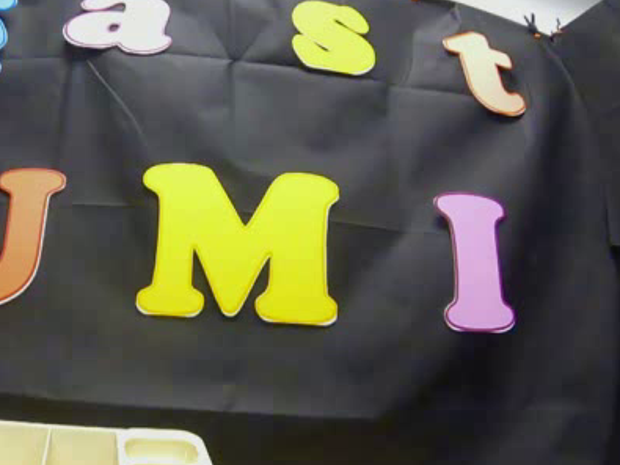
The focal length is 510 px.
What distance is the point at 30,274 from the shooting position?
2.288ft

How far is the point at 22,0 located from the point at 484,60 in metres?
1.031

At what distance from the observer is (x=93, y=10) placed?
933 millimetres

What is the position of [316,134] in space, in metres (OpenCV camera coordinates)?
(0.023, -0.214, 0.952)

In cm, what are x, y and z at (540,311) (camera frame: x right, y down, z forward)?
(47.0, 13.5, 90.8)

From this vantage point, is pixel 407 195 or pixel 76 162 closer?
pixel 76 162

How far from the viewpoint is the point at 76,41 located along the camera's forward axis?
2.897ft

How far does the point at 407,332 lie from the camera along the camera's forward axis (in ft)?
2.829

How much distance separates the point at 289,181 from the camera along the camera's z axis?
0.893 meters

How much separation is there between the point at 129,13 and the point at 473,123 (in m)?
0.752

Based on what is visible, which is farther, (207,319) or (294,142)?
(294,142)

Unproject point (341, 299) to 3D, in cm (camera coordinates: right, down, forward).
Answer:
(5.5, 12.6, 85.3)

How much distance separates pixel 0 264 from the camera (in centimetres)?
68.5

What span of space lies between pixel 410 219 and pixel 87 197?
580 mm

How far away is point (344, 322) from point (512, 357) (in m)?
0.359

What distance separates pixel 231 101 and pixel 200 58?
5.16 inches

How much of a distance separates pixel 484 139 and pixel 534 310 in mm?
394

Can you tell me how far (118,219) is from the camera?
77.7cm

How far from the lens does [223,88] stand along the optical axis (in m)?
0.926

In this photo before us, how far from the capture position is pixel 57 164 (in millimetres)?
777
